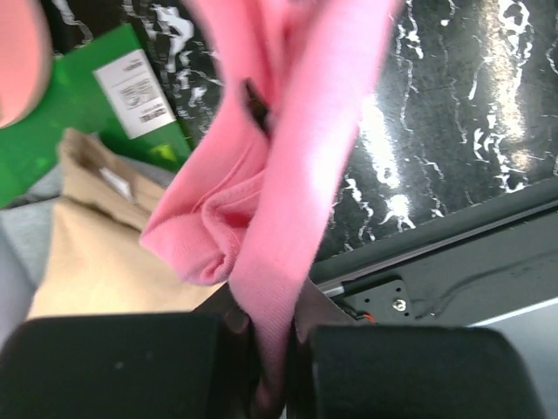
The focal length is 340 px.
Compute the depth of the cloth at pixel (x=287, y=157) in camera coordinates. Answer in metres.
About 0.095 m.

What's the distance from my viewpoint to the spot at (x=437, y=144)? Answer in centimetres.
About 36.2 cm.

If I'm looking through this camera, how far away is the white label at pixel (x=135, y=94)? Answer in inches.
About 12.9 in.

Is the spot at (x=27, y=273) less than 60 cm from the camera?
Yep.

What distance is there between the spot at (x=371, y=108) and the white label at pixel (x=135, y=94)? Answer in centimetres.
About 23.6 cm.

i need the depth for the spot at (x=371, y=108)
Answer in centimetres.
About 34.7 cm.

